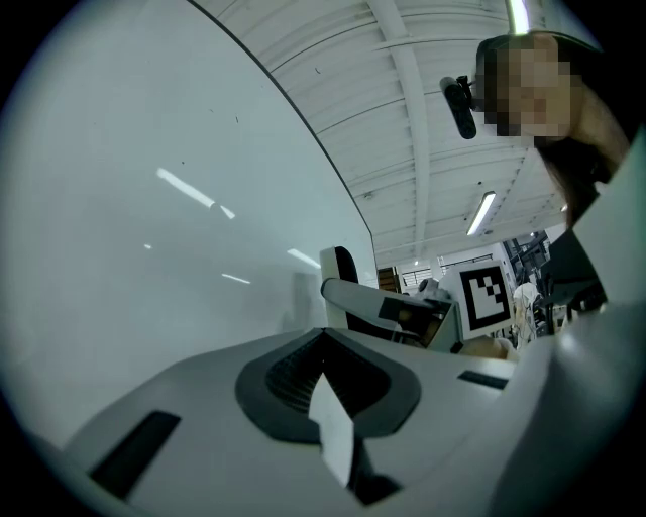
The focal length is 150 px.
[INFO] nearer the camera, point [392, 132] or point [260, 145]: point [260, 145]
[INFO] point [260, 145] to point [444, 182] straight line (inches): 93.1
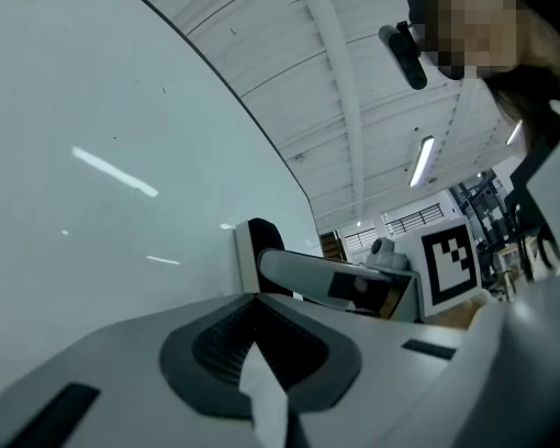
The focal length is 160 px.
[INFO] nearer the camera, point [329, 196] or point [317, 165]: point [317, 165]
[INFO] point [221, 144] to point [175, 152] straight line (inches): 4.0
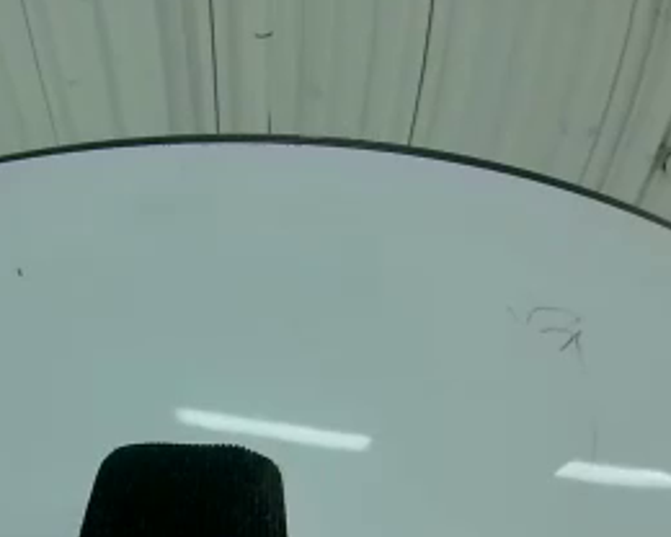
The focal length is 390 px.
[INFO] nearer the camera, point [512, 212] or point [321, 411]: point [321, 411]
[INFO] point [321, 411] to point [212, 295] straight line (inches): 3.5
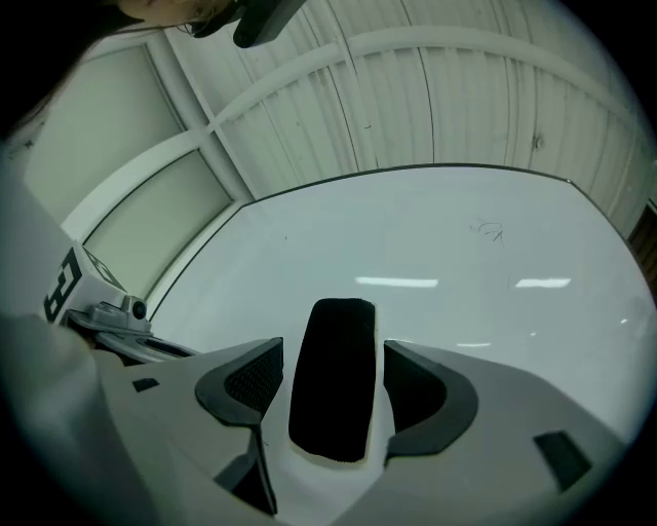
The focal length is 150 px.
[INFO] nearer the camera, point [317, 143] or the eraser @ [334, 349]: eraser @ [334, 349]
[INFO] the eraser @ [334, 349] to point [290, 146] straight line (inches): 69.1
